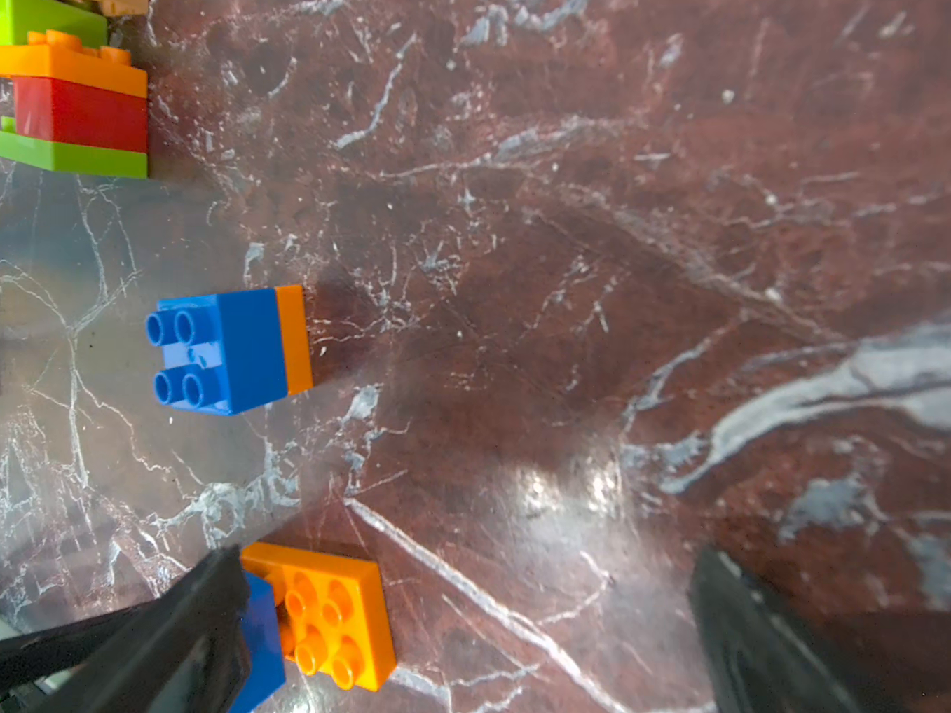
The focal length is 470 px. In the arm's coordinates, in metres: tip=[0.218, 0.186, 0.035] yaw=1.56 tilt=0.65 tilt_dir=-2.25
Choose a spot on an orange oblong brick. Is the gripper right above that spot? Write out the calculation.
Orange oblong brick: pixel (329, 587)
Going straight down, the gripper lands at: (524, 511)
Error right in the image ≈ -0.063 m
Error up in the image ≈ -0.037 m
Image right, in the arm's axes = (cos(yaw), sin(yaw)) = (cos(1.56), sin(1.56)) = (0.011, 1.000)
Image up, in the arm's axes = (-sin(yaw), cos(yaw)) = (-1.000, 0.011)
Move = error right × image right + error up × image up = -0.063 × (0.011, 1.000) + (-0.037) × (-1.000, 0.011) = (0.036, -0.063) m
Target = tip + move = (0.218, 0.186) + (0.036, -0.063) = (0.254, 0.123) m
Distance to move = √(0.036² + (-0.063)²) = 0.073 m
Lined up (within 0.02 m)? 0.073 ≥ 0.02, so no
